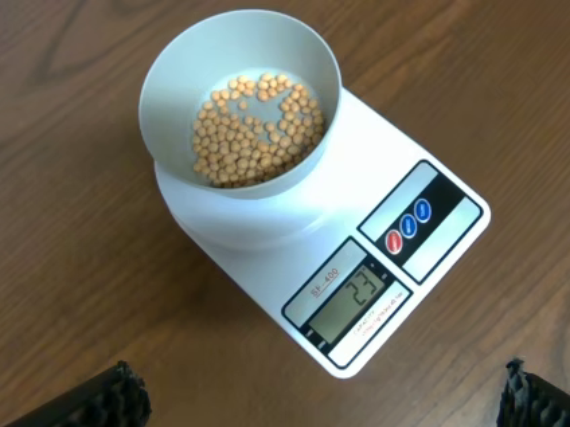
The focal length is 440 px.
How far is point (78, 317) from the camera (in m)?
0.31
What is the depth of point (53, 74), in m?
0.37
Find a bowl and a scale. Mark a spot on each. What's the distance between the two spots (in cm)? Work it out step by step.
Bowl: pixel (246, 42), depth ≈ 27.8 cm
Scale: pixel (339, 249), depth ≈ 28.7 cm
Offset in the image plane ≈ 14.5 cm
Depth offset = 28.7 - 27.8 = 0.9 cm
Total distance = √(offset in the image plane² + depth offset²) = √(14.5² + 0.9²) = 14.5 cm
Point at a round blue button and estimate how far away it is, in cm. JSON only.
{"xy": [408, 222], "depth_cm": 29.0}
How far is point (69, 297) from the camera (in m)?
0.32
